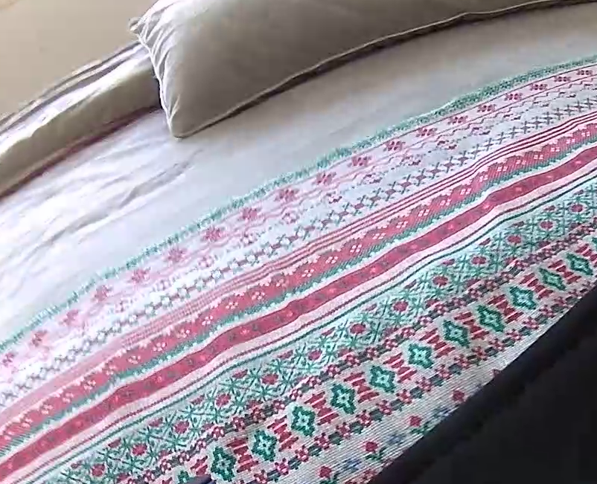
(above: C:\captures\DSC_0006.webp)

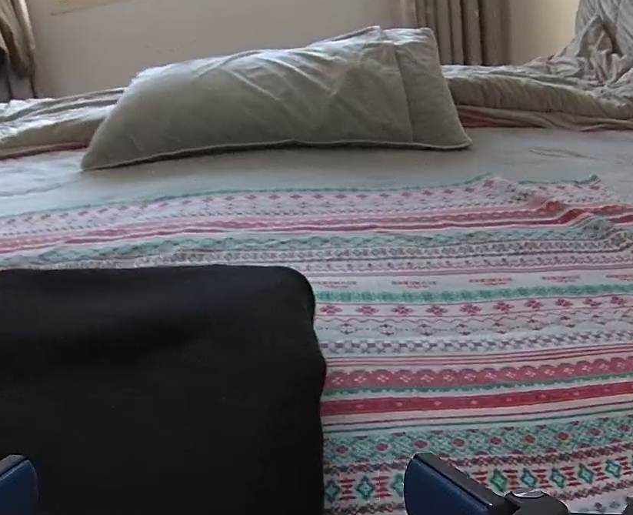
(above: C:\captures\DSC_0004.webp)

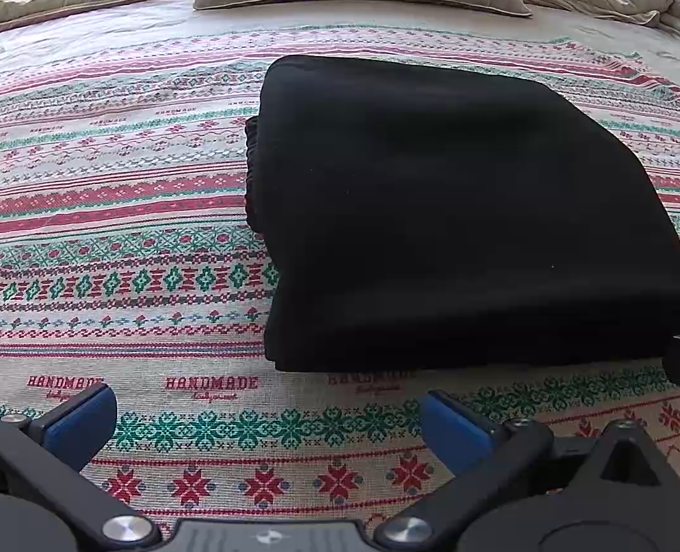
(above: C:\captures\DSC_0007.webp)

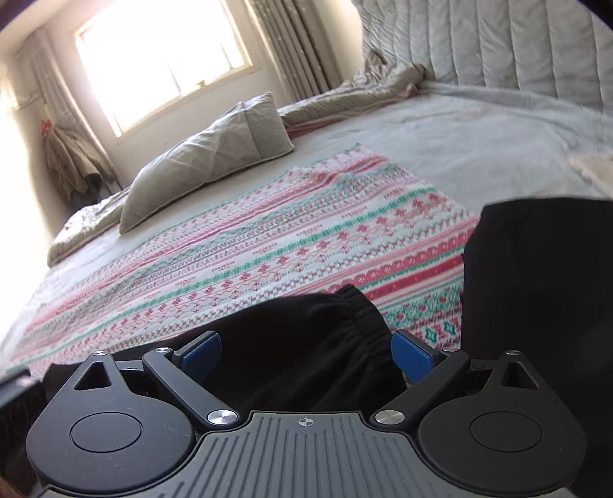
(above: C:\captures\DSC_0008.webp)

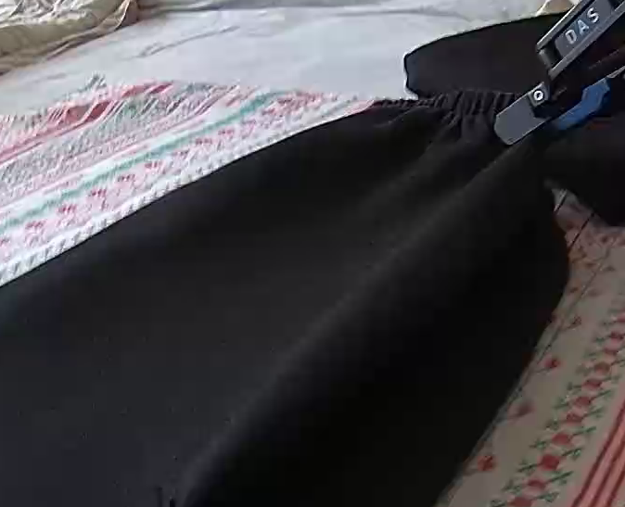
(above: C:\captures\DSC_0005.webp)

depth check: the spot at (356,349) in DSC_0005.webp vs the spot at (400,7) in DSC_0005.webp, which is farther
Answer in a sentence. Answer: It's the spot at (400,7) in DSC_0005.webp.
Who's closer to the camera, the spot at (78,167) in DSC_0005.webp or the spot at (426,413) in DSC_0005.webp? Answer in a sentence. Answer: The spot at (426,413) in DSC_0005.webp is in front.
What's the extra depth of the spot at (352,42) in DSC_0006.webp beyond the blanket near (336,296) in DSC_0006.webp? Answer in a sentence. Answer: I'd say 0.359 metres.
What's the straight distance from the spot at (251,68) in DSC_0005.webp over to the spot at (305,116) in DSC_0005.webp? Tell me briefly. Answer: Roughly 0.235 metres.
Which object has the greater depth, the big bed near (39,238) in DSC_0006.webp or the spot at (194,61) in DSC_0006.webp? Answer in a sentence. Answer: The spot at (194,61) in DSC_0006.webp is the more distant one.
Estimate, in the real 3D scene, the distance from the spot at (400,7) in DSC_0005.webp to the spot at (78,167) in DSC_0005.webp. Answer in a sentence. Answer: It's about 0.655 metres.
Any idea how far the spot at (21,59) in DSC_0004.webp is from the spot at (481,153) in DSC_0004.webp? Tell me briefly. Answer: Around 2.118 metres, point to point.
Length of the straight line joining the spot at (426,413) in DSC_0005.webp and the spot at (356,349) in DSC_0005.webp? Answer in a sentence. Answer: I get 0.036 metres.
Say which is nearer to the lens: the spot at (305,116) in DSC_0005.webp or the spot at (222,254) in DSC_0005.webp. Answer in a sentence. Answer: The spot at (222,254) in DSC_0005.webp sits closer.
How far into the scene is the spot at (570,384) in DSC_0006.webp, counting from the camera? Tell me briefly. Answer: 0.167 metres, roughly.
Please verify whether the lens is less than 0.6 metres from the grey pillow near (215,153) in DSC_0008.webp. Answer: no
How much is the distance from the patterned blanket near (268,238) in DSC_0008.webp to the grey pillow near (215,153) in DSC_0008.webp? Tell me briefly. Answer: approx 0.507 metres
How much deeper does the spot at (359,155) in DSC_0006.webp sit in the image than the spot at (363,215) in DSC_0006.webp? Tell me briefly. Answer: Something like 0.073 metres.
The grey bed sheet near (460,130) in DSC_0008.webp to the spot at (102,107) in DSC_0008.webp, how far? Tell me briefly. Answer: Estimated: 2.712 metres.
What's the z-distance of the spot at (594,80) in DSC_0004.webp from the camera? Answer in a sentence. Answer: That's 1.325 metres.
